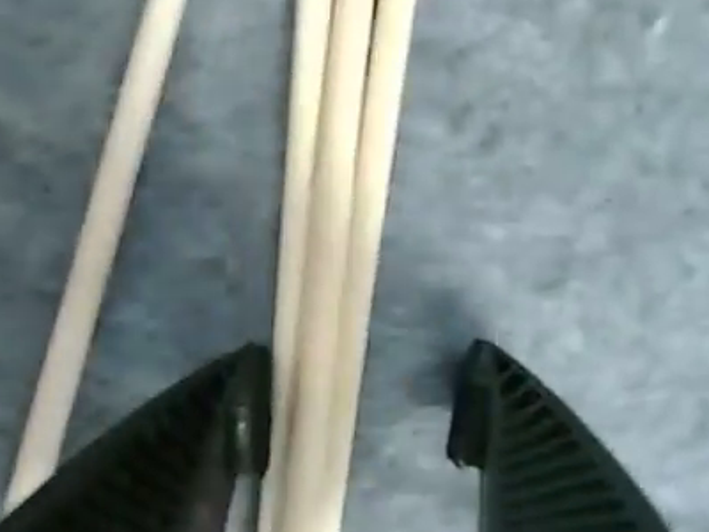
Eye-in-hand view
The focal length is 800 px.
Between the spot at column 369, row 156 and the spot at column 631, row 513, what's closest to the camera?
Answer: spot at column 631, row 513
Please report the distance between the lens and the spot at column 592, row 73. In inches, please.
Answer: 4.7
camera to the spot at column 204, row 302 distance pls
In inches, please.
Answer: 4.7
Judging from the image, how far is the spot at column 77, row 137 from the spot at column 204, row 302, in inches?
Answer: 1.2
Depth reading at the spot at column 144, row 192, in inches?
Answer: 4.6
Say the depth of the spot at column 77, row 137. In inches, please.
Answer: 4.6
